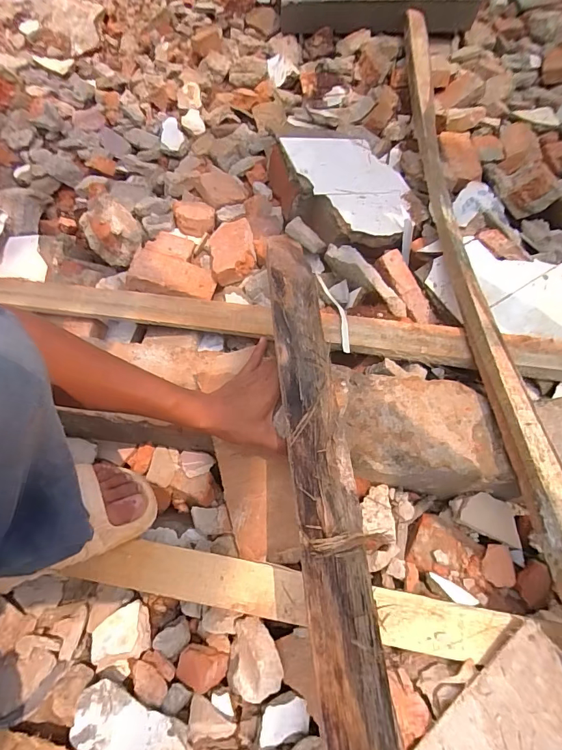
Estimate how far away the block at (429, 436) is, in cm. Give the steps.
Endpoints: (343, 372), (518, 495)
Real size ~ 32.1 cm
Size in the image = sqrt((518 - 343)**2 + (495 - 372)**2) = 214 px
Focal length ~ 410 px
Depth = focal length * real size / size in the image = 410 * 32.1 / 214 = 61.5 cm
